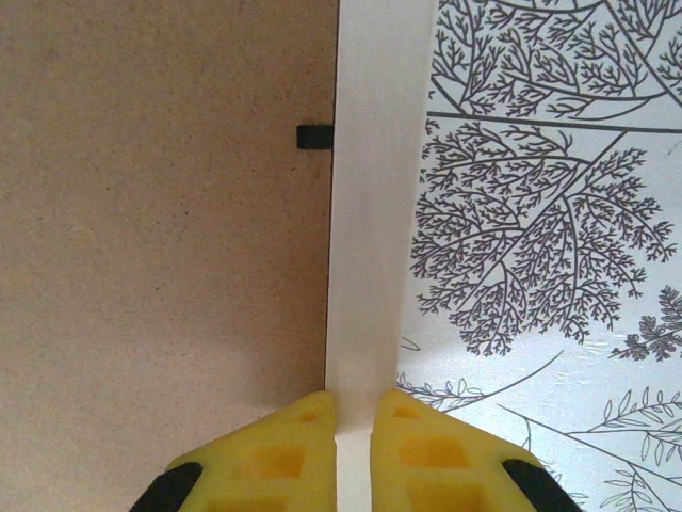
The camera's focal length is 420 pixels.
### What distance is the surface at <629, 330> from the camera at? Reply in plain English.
The surface at <629, 330> sits 10.6 centimeters from the camera.

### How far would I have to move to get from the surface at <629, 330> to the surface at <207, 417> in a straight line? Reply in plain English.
A straight line from the surface at <629, 330> to the surface at <207, 417> would be 11.2 centimeters long.

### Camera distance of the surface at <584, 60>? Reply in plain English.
The picture puts the surface at <584, 60> at a depth of 8.2 centimeters.

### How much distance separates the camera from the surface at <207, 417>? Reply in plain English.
The camera's distance to the surface at <207, 417> comes out to 10.9 centimeters.

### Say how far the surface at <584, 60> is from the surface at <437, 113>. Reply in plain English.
Taking depth into account, the surface at <584, 60> and the surface at <437, 113> are 3.1 centimeters apart.

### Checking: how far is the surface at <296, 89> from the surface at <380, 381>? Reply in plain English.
The 3D distance between the surface at <296, 89> and the surface at <380, 381> comes to 6.6 centimeters.

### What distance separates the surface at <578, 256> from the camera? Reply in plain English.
Relative to the camera, the surface at <578, 256> sits at a depth of 9.8 centimeters.

